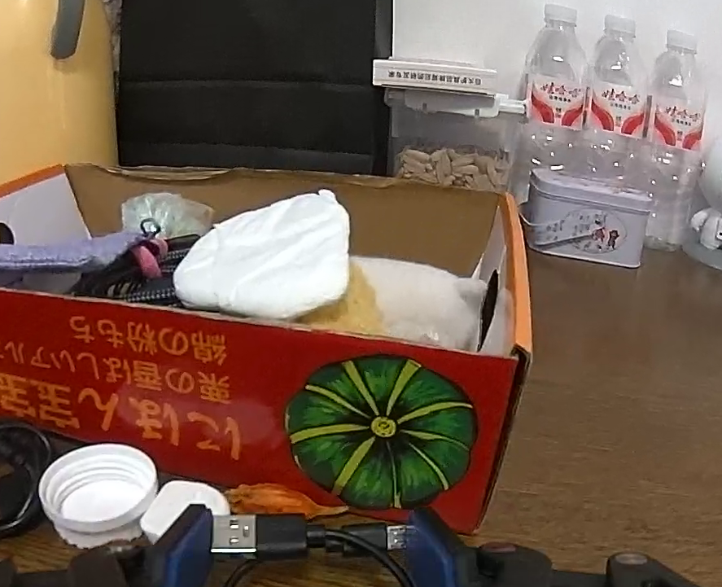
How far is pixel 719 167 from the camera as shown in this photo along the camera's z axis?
517 mm

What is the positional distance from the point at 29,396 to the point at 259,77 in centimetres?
39.0

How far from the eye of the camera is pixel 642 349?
1.129 ft

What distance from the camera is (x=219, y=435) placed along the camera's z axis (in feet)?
0.639

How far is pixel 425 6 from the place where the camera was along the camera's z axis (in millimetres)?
574

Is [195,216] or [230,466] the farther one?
[195,216]

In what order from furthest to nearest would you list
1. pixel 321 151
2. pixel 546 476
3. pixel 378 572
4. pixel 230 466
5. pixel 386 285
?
pixel 321 151 > pixel 386 285 > pixel 546 476 > pixel 230 466 > pixel 378 572

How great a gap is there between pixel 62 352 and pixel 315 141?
371 mm

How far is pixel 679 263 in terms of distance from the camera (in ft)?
1.735

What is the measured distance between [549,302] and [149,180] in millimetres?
292

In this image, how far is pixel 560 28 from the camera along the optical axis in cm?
53.0

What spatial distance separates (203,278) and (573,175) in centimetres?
40.6

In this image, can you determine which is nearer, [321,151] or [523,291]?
[523,291]

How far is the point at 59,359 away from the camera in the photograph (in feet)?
0.646

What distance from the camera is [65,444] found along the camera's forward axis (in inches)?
8.30

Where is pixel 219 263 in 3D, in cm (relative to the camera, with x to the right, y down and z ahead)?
(-5.7, -1.3, 24.3)

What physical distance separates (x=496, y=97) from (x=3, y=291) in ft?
1.292

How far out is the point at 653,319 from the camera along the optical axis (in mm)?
391

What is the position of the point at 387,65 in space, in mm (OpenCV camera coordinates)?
(22, -179, 451)

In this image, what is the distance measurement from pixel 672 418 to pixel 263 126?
1.358 ft

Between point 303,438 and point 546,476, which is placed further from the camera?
point 546,476

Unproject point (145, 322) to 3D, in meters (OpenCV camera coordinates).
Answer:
(-0.067, 0.008, 0.182)

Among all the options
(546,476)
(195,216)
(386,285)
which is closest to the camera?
(546,476)
